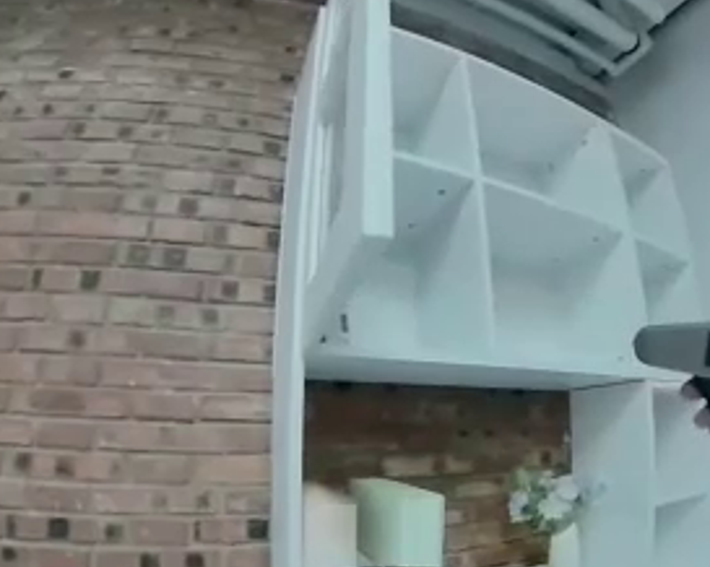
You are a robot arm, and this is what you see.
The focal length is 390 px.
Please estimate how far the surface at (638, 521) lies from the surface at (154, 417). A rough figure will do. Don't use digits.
Thirty-eight inches

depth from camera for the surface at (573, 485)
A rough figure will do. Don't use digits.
Twenty-six inches

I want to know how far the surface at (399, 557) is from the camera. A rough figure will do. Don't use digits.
Sixteen inches

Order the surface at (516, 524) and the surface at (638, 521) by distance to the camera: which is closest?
The surface at (638, 521)

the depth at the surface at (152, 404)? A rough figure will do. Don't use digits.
Twenty-six inches

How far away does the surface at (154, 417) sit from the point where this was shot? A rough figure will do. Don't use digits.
Twenty-six inches

